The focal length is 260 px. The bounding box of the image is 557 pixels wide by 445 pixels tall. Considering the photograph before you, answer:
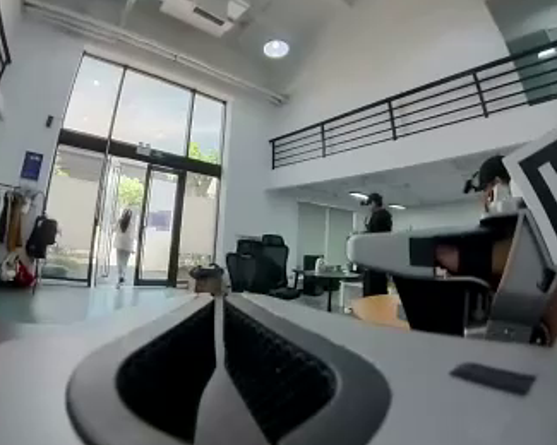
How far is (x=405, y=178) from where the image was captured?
5.266m

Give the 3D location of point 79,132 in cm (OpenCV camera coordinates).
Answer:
(-352.8, -151.6, 357.0)

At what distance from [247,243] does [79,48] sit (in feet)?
15.745

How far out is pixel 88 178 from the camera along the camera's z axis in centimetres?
379.7

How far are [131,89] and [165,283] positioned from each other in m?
4.098

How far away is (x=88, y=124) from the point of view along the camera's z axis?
3.672 metres

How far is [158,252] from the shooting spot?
191.72 inches

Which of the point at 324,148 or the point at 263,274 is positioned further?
the point at 324,148

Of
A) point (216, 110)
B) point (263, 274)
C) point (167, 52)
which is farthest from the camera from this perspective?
point (216, 110)

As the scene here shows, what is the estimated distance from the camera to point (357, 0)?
14.894 ft

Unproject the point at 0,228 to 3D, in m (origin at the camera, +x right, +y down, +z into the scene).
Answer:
(-3.730, 0.297, 2.359)

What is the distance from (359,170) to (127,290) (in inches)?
189.65

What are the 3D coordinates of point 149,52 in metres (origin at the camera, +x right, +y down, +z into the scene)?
(-2.598, -3.549, 4.203)

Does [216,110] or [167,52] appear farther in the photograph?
[216,110]

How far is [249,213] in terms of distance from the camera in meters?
6.104

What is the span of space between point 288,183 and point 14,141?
18.168 ft

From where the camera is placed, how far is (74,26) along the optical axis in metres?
2.844

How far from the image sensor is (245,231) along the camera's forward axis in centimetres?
603.3

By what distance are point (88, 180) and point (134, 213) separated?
3.552ft

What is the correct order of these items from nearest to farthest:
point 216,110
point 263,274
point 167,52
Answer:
point 263,274
point 167,52
point 216,110

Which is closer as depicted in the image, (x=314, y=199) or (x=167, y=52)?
(x=167, y=52)

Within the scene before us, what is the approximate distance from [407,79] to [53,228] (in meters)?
6.387

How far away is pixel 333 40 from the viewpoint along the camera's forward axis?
16.757ft
